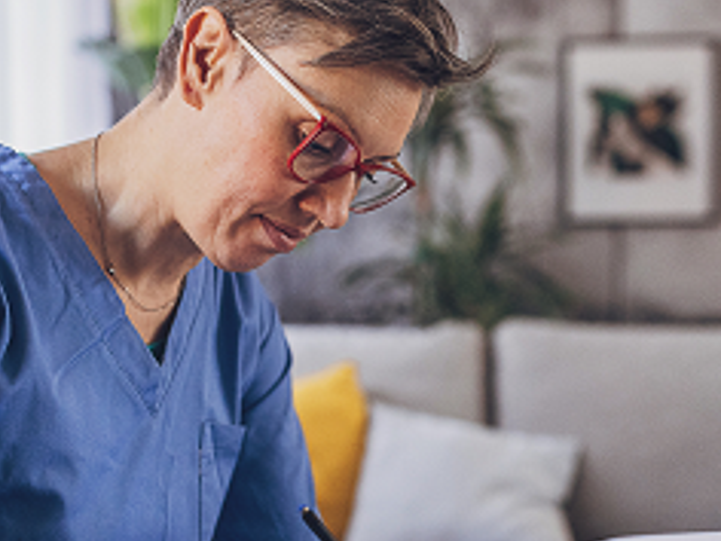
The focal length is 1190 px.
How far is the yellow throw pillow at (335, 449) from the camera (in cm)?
229.9
